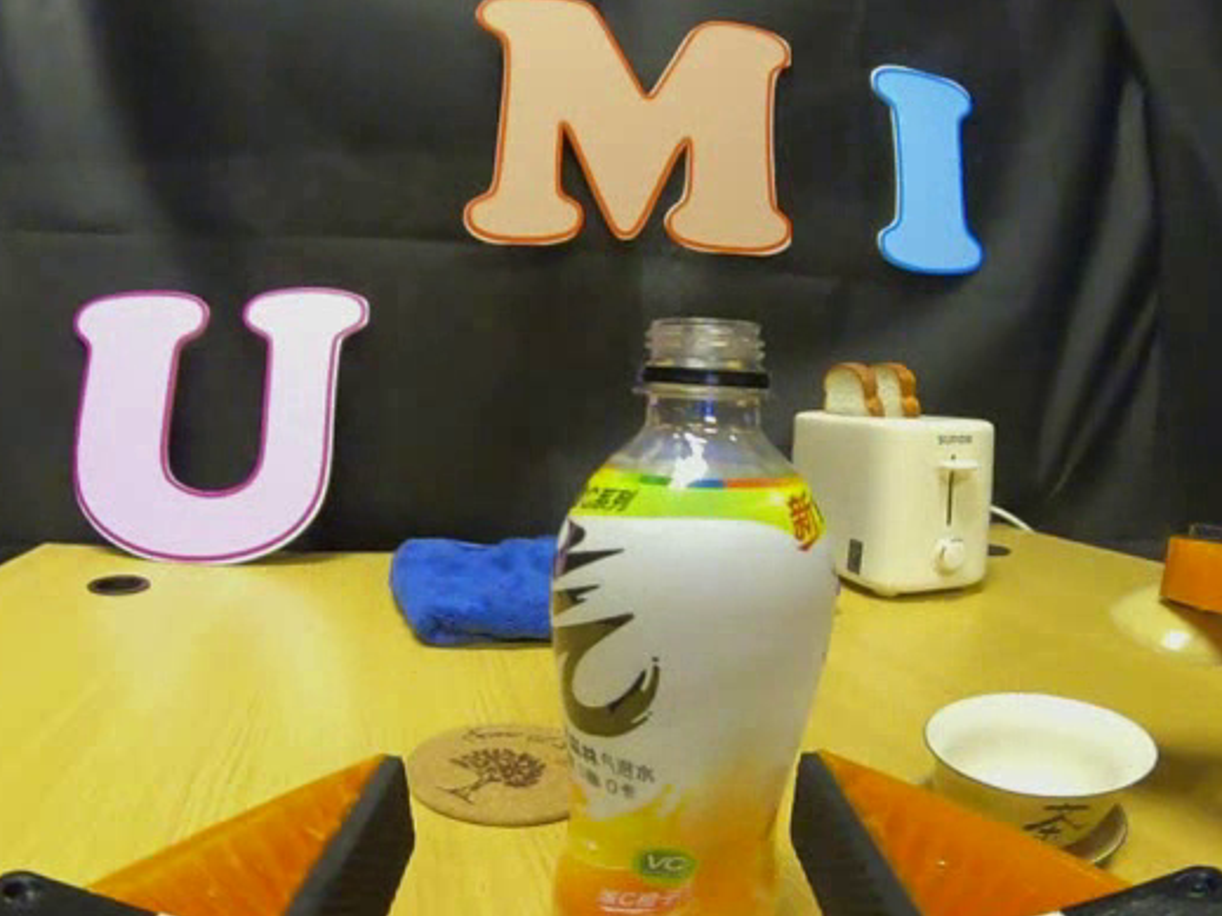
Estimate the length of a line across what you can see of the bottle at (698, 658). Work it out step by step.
Real size ≈ 5.9 cm
Opposite edges: (556, 658), (825, 658)
Size in pixels = 825 − 556 = 269 px
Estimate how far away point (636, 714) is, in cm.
15.2
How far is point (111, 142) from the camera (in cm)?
57.2
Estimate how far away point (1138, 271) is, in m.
0.736
